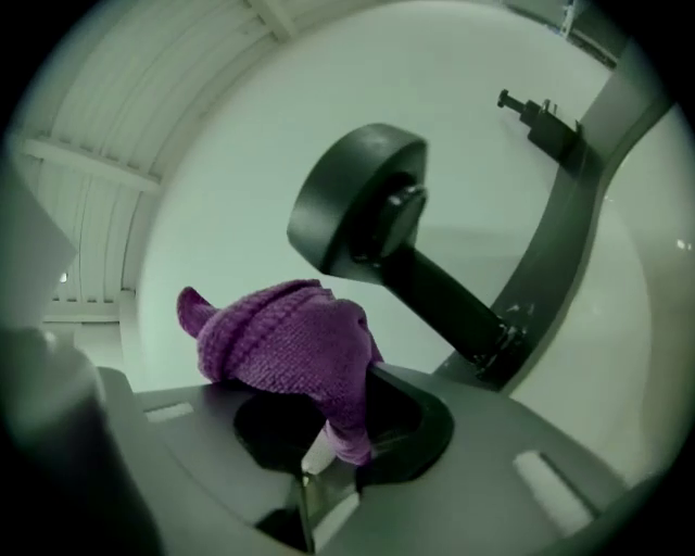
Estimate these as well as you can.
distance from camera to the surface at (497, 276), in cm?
~15.9 centimetres
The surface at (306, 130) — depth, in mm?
~284 millimetres
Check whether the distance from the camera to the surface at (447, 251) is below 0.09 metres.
No
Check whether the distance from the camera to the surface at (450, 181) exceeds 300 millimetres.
No
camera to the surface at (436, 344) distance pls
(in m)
~0.176 metres
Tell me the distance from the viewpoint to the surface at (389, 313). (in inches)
~7.8 inches
